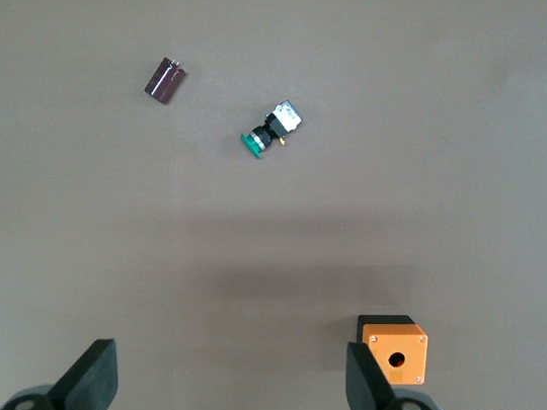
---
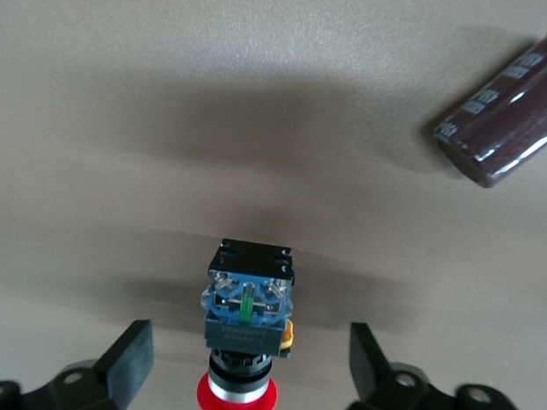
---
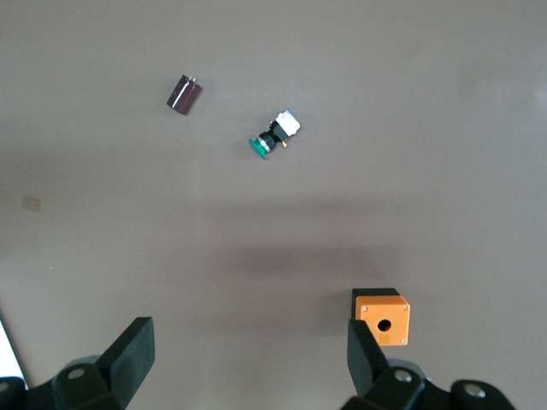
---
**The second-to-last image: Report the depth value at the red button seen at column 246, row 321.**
Its depth is about 134 mm.

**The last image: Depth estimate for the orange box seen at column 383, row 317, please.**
518 mm, roughly.

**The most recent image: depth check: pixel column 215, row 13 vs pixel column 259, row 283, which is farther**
Pixel column 259, row 283, I'd say.

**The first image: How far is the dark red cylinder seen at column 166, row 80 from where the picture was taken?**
It's roughly 495 mm from the lens.

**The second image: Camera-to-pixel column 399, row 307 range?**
About 166 mm.

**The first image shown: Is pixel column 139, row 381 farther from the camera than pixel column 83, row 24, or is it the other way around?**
Pixel column 139, row 381, it's more distant.

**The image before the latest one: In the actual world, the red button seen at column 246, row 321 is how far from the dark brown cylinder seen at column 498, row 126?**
It comes to 114 mm.

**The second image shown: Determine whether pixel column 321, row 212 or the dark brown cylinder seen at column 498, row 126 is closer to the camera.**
The nearer one is the dark brown cylinder seen at column 498, row 126.

